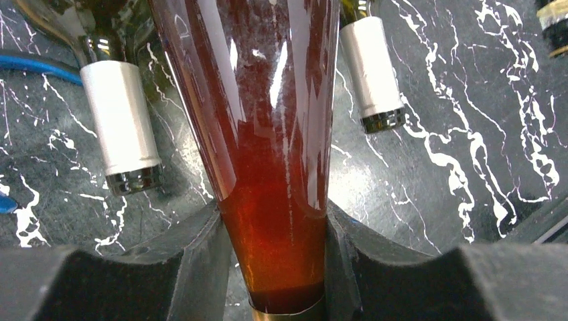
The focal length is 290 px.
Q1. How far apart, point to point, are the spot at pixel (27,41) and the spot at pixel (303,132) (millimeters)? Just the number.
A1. 251

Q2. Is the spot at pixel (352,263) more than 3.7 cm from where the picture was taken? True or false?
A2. true

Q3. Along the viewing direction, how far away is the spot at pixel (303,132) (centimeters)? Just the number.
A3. 9.7

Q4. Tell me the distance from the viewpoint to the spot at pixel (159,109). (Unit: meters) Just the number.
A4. 0.237

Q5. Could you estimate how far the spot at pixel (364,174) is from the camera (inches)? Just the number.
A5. 10.6

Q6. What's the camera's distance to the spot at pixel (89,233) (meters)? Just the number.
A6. 0.223

